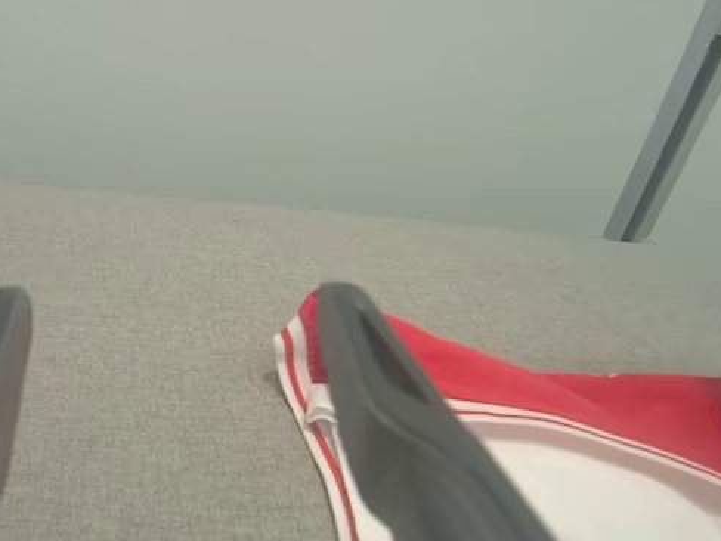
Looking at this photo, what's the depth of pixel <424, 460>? 0.079 m.
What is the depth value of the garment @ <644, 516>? 0.299 m.
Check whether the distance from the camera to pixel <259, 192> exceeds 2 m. No.
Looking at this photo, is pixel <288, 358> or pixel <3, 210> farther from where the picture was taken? Pixel <3, 210>.
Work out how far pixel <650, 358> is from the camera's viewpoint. 0.422 m.
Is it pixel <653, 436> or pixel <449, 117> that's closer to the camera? Pixel <653, 436>.
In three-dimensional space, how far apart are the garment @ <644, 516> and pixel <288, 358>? 0.145 m.
